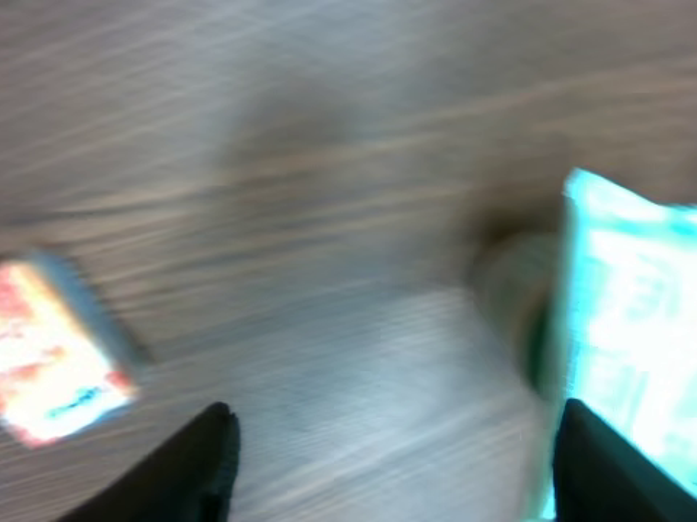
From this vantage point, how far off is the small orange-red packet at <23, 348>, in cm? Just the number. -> 20.2
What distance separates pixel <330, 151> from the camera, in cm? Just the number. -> 21.3
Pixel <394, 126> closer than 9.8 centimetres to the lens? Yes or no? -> No.
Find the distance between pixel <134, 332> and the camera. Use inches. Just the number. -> 9.1
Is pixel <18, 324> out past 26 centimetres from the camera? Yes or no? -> No.
